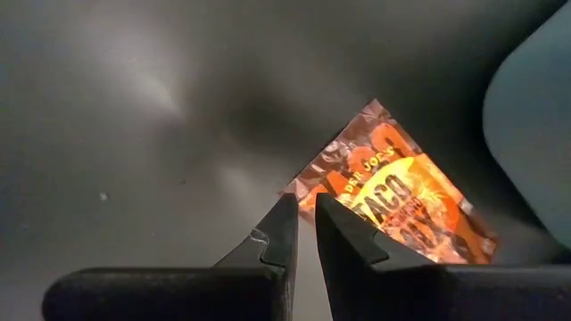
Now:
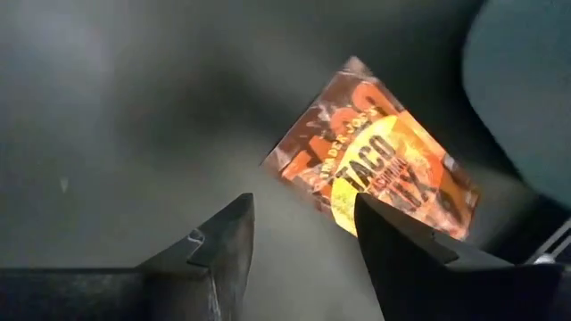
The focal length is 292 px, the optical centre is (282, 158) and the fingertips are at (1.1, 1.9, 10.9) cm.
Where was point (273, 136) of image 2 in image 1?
[292, 168]
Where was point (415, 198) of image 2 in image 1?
[429, 240]
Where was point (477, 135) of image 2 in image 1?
[500, 184]
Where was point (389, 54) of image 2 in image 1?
[408, 98]
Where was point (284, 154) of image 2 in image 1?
[302, 186]
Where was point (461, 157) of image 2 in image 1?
[481, 203]
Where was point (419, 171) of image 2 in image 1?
[434, 213]
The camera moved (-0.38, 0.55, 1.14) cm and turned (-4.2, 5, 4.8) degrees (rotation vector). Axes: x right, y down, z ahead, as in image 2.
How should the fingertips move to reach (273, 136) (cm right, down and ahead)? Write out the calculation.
Same point in image 1: (292, 168)
Lens distortion: small, but the point shifts too little to triangulate reliably
Depth ≈ 17.2 cm
Right of the camera = (x - centre x) × depth / focal length = (273 - 282) × 17.2 / 292 = -0.5 cm
Down from the camera = (y - centre y) × depth / focal length = (136 - 158) × 17.2 / 292 = -1.3 cm
Offset = (right, down, depth) - fingertips = (-0.5, -1.3, 17.2) - (1.1, 1.9, 10.9) = (-1.6, -3.2, 6.3) cm
Would the fingertips close on that exact spot? no
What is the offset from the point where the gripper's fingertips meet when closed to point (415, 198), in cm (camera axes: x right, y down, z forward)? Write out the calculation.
Same point in image 1: (429, 240)
Lens distortion: small, but the point shifts too little to triangulate reliably
Depth ≈ 19.2 cm
Right of the camera = (x - centre x) × depth / focal length = (415 - 282) × 19.2 / 292 = 8.7 cm
Down from the camera = (y - centre y) × depth / focal length = (198 - 158) × 19.2 / 292 = 2.6 cm
Offset = (right, down, depth) - fingertips = (8.7, 2.6, 19.2) - (1.1, 1.9, 10.9) = (7.6, 0.7, 8.3) cm
Would the fingertips close on that exact spot? no
